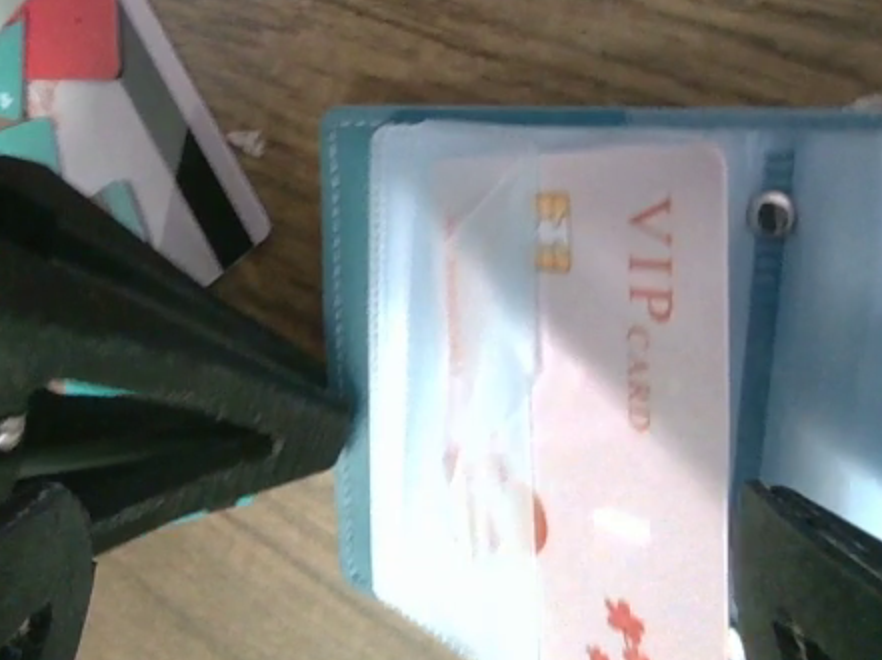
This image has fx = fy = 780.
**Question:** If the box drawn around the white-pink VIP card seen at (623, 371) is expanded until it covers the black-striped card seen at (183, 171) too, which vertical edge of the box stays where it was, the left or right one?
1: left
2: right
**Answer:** 2

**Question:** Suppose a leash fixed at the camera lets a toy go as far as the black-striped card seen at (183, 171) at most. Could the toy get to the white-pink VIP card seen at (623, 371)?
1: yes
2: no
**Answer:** 1

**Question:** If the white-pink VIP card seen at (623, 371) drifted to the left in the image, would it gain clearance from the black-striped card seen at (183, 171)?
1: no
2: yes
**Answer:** 1

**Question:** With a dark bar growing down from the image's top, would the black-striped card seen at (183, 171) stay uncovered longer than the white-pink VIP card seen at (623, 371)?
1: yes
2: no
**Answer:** 2

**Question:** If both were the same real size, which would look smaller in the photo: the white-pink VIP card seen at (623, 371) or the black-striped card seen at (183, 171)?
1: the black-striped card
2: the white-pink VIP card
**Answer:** 1

